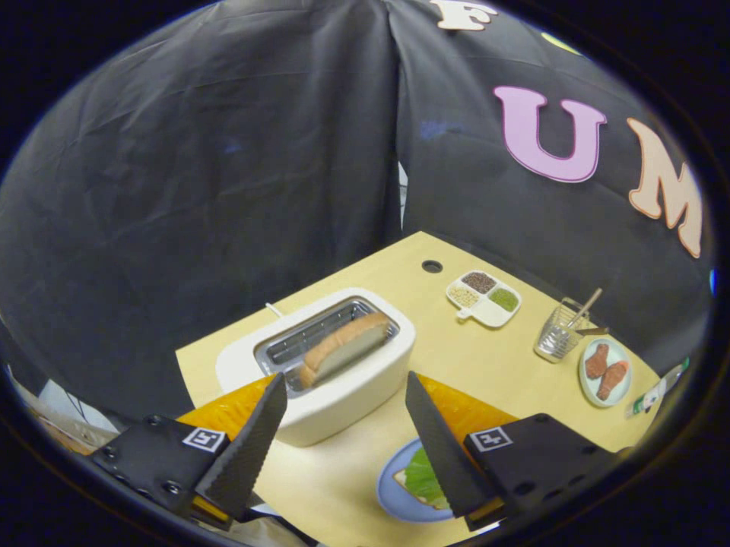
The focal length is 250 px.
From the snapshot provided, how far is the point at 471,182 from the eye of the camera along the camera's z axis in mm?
642

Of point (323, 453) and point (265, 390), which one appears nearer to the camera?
point (265, 390)

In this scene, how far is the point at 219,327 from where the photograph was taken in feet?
2.189

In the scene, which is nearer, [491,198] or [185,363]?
[185,363]

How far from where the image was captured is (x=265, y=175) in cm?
54.4

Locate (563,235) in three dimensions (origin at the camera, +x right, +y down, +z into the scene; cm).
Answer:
(53.9, -12.4, 51.3)

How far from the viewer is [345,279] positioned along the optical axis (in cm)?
58.3

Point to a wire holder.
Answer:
(558, 334)

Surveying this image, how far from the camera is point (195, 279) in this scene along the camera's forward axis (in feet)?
1.838

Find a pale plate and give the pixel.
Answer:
[606, 372]

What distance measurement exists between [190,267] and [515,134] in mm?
950

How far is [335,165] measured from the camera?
25.24 inches

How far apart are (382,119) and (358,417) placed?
2.719ft

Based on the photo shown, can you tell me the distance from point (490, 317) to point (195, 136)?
792 mm

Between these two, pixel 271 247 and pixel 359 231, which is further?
pixel 359 231

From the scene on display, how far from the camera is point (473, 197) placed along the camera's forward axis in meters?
0.664

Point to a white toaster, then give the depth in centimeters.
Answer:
(349,384), 19.7 centimeters

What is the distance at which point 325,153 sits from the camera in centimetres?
60.1

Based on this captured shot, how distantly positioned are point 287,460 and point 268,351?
0.688ft

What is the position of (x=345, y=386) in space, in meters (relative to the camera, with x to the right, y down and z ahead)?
(-0.016, 0.112, 0.195)

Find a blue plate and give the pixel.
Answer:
(395,498)
